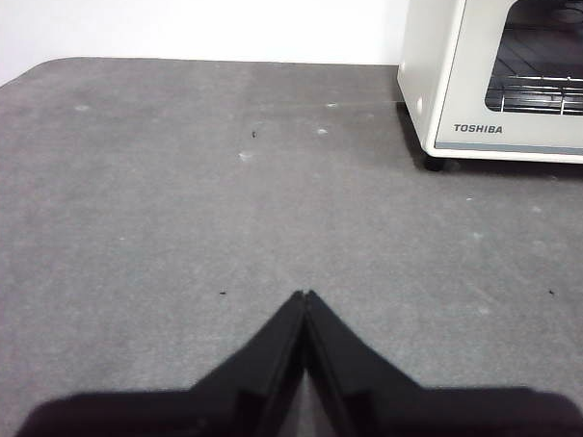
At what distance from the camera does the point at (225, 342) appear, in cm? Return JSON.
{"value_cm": 25.0}
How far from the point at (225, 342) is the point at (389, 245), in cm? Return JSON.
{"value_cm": 14.0}
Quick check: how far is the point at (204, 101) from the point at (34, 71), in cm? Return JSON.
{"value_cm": 27.5}
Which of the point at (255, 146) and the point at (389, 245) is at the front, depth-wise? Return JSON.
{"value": "point at (389, 245)"}
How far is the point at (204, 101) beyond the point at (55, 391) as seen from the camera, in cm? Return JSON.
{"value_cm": 32.3}
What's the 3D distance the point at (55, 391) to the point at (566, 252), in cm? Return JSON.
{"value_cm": 33.8}
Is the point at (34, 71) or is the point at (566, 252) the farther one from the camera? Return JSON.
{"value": "point at (34, 71)"}
